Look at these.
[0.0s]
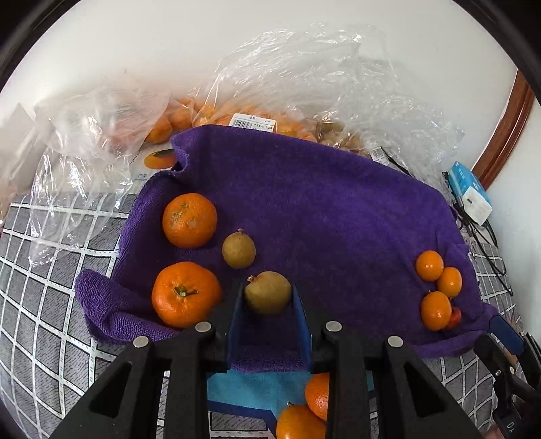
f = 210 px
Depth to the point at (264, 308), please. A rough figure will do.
approximately 11 cm
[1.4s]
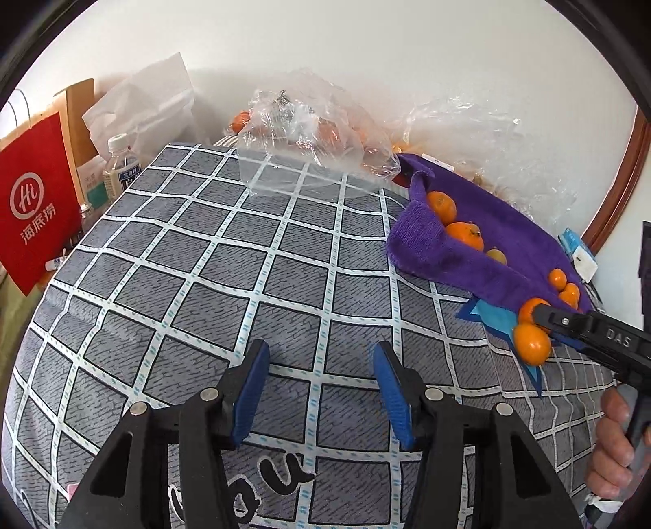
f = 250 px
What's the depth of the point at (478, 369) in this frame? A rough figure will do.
approximately 14 cm
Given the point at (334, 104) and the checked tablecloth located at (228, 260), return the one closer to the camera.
the checked tablecloth located at (228, 260)
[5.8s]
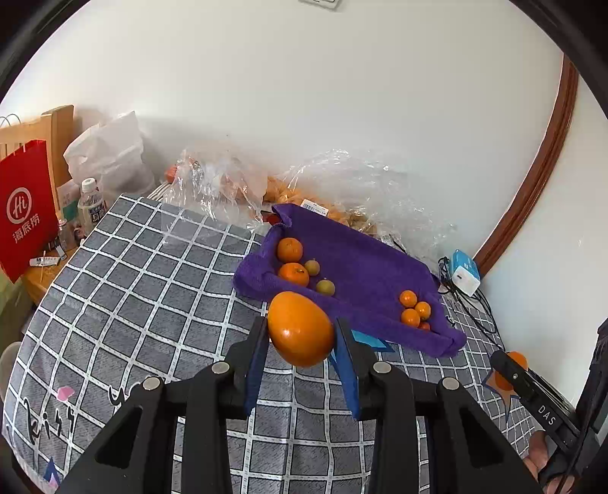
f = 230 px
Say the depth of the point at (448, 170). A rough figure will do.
approximately 50 cm
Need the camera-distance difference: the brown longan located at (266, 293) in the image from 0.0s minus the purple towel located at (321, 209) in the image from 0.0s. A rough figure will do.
approximately -9 cm
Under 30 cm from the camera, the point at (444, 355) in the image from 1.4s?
yes
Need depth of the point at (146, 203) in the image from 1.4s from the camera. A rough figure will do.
approximately 17 cm
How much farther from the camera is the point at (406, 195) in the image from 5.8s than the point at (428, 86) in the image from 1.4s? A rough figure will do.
20 cm
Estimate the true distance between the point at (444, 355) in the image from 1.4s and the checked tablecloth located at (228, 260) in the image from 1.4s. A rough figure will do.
approximately 15 cm
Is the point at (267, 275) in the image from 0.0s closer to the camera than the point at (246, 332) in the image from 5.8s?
yes
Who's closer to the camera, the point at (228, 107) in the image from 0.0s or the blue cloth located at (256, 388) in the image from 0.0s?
the blue cloth located at (256, 388) in the image from 0.0s
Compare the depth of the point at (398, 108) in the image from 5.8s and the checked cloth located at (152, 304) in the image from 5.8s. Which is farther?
the point at (398, 108) in the image from 5.8s
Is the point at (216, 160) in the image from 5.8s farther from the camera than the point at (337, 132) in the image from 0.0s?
yes
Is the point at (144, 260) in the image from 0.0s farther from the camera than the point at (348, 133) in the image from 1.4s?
no
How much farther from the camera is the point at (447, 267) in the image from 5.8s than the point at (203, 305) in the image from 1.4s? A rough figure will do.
49 cm
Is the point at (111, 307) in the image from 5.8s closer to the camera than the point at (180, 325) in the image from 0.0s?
no
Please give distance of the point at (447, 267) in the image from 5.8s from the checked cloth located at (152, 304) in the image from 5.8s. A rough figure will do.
approximately 73 cm
